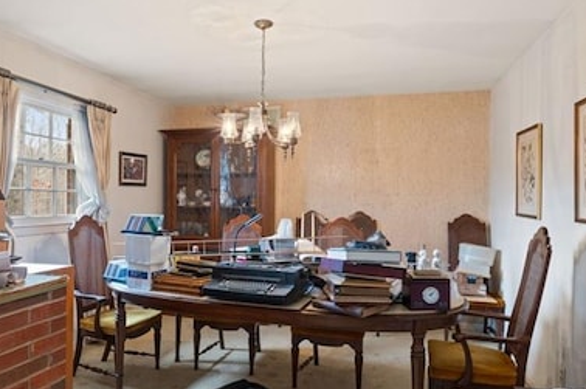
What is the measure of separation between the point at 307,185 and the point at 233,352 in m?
2.18

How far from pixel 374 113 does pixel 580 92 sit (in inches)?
101

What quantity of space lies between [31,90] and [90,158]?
32.0 inches

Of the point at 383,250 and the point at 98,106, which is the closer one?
the point at 383,250

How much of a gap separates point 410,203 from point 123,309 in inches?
130

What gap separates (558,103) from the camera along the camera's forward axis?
111 inches

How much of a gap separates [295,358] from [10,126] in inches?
101

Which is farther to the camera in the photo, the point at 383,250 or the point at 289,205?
the point at 289,205

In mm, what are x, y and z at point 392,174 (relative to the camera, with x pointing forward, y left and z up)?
(4920, -1078, 219)

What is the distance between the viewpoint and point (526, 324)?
2254mm

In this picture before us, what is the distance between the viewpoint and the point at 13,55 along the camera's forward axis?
3.04 meters

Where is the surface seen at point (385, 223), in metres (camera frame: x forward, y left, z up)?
(4.94, -1.00, -0.33)

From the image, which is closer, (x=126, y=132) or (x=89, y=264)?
(x=89, y=264)

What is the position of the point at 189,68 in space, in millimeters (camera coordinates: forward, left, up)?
(3890, 934, 1122)

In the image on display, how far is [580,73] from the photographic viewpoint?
2.52 meters

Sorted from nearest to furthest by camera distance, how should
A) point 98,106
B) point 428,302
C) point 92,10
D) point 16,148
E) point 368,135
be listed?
point 428,302 → point 92,10 → point 16,148 → point 98,106 → point 368,135

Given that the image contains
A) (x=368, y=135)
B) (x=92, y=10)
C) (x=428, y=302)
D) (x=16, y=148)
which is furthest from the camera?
(x=368, y=135)

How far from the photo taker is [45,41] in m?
3.15

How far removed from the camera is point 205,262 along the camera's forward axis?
251cm

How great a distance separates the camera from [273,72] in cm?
402

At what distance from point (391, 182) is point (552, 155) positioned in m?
2.09

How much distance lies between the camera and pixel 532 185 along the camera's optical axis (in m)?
3.31

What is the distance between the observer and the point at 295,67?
388 cm
